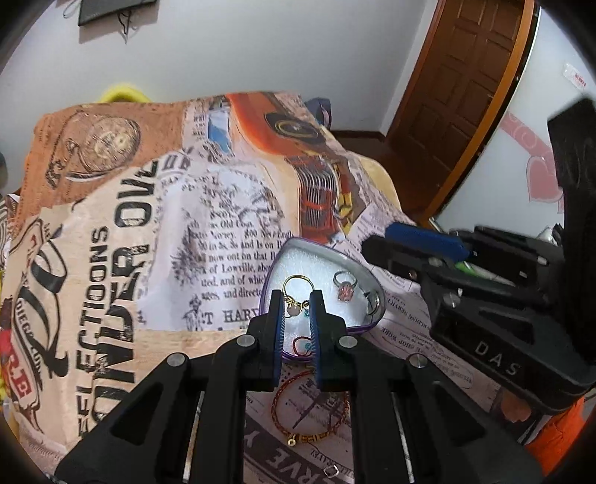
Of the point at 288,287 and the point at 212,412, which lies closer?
the point at 212,412

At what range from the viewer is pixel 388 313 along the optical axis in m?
0.198

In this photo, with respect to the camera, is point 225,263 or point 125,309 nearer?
point 125,309

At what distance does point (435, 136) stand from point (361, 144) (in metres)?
0.656

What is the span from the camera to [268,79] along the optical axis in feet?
3.602

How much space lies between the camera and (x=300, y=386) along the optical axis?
14.8 centimetres

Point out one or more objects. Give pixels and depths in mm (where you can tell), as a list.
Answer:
- heart-shaped tray [327,268]: 194 mm
- gold ring [294,285]

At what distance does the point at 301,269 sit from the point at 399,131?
206.2 cm

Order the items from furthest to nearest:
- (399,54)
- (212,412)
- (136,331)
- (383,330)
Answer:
1. (399,54)
2. (383,330)
3. (136,331)
4. (212,412)

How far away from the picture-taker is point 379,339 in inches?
7.13

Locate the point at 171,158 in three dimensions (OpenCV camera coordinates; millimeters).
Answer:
(-147, -95, 224)

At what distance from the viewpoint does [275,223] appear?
0.728 feet

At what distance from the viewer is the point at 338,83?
1.328 meters

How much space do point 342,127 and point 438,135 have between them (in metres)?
0.808

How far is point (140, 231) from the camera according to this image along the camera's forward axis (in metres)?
0.174

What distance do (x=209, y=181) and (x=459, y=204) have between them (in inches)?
47.54

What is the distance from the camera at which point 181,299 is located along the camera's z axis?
0.155 meters

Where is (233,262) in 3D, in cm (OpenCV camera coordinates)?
(-5.6, 1.9, 18.9)
